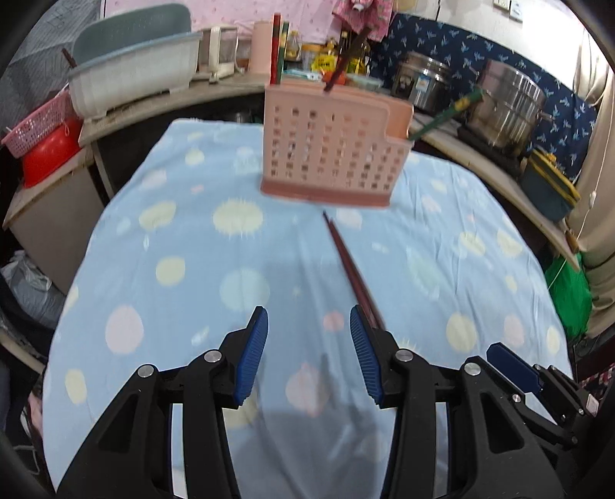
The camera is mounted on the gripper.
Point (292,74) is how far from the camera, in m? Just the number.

0.784

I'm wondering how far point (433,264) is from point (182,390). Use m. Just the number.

0.288

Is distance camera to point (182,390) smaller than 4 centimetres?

No

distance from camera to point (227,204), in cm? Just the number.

28.5

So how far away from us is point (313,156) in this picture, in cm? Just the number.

26.7

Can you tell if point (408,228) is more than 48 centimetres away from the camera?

No

